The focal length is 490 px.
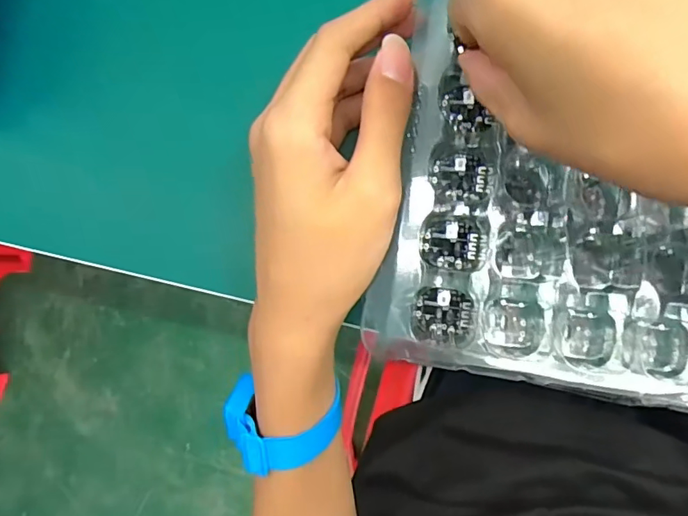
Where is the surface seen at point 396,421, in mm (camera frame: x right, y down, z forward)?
(43, 133, 401)

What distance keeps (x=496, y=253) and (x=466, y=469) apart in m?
0.182

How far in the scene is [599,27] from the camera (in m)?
0.123

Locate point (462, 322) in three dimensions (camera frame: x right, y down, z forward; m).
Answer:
(0.054, 0.030, 0.226)

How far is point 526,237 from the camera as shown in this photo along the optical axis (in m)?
0.230

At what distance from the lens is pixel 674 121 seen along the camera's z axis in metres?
0.123

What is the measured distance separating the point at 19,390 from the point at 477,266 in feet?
3.337

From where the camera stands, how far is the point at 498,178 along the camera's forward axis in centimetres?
22.8

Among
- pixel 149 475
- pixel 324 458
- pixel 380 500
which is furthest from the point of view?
pixel 149 475

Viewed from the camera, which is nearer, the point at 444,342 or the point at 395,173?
the point at 395,173

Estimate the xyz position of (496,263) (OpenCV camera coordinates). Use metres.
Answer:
(0.071, 0.003, 0.228)

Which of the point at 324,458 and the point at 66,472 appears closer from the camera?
the point at 324,458

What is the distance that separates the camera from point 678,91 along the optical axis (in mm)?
120

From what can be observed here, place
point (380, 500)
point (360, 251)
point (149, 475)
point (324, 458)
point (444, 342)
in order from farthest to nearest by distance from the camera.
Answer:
point (149, 475) > point (380, 500) > point (324, 458) > point (444, 342) > point (360, 251)

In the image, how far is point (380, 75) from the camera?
0.663 feet

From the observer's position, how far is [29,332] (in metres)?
0.977

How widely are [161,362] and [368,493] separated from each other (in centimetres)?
70.3

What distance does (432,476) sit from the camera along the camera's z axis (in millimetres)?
345

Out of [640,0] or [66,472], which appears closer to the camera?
[640,0]

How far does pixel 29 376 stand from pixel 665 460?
105.1 centimetres

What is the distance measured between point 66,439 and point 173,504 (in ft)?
0.876

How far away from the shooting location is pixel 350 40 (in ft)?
0.672

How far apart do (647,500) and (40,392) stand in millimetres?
1039
